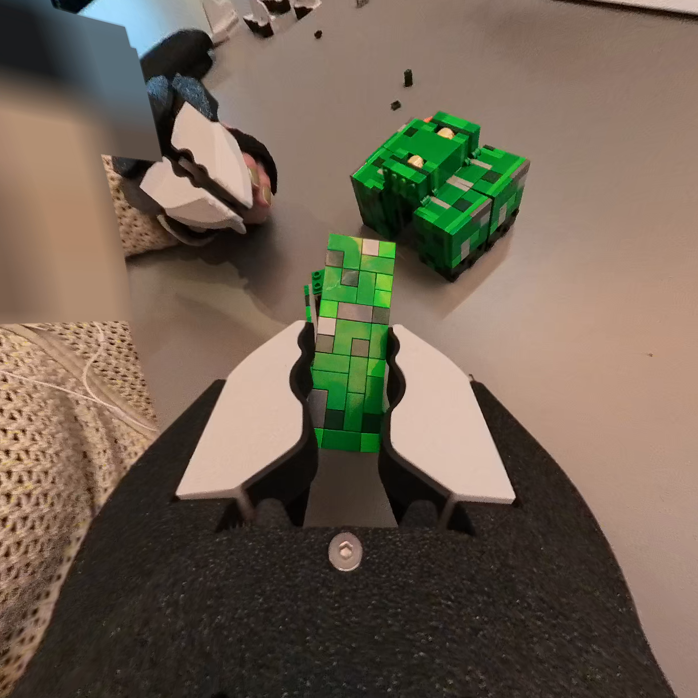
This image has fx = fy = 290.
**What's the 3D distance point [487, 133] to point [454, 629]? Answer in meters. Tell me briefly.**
The Euclidean distance from point [487, 133] to point [454, 629] measures 0.329 m.

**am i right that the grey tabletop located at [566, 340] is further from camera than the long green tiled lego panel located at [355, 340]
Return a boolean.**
True

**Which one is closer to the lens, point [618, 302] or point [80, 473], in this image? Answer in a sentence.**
Between point [80, 473] and point [618, 302], the nearer to the camera turns out to be point [618, 302].

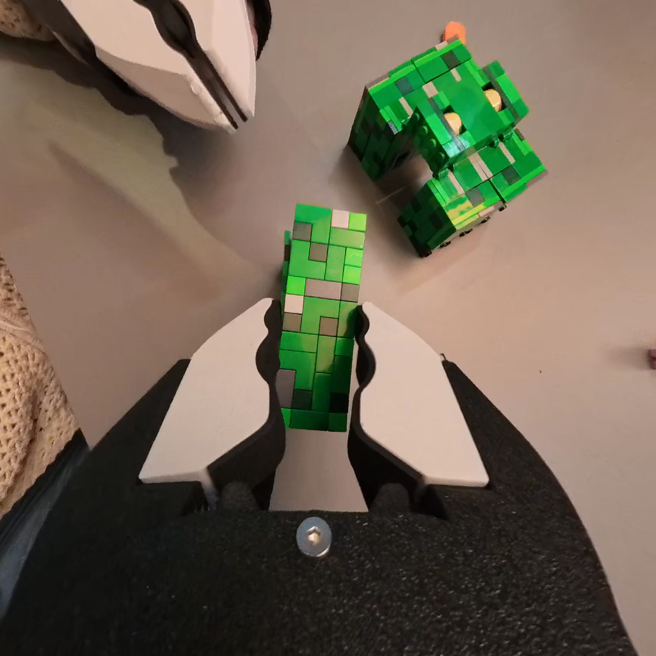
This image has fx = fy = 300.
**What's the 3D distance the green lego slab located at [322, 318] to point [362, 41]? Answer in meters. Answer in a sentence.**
The Euclidean distance from the green lego slab located at [322, 318] to point [362, 41] measures 0.228 m.

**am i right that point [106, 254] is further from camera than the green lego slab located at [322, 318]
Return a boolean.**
True

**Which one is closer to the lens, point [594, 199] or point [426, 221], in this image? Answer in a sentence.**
Between point [426, 221] and point [594, 199], the nearer to the camera turns out to be point [426, 221].

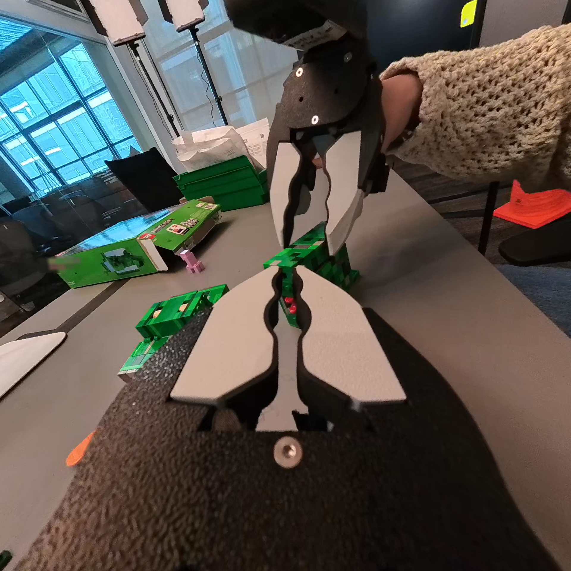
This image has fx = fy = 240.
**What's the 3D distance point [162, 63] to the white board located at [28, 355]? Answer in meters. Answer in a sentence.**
The Euclidean distance from point [162, 63] to the white board located at [28, 355] measures 4.798 m.

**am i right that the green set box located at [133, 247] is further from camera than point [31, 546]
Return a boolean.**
True

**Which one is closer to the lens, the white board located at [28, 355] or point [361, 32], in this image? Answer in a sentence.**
Between point [361, 32] and the white board located at [28, 355], the nearer to the camera turns out to be point [361, 32].

